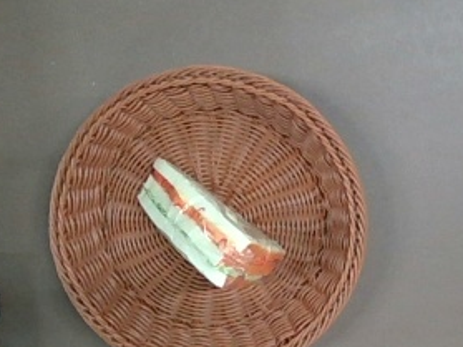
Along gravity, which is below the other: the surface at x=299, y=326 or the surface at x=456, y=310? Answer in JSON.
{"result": "surface at x=456, y=310"}
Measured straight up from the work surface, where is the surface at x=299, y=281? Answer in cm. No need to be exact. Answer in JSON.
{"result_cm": 2}
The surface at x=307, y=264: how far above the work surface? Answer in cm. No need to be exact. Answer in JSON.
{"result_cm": 2}
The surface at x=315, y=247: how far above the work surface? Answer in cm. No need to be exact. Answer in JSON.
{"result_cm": 2}
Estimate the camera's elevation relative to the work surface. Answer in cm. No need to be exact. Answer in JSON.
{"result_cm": 65}
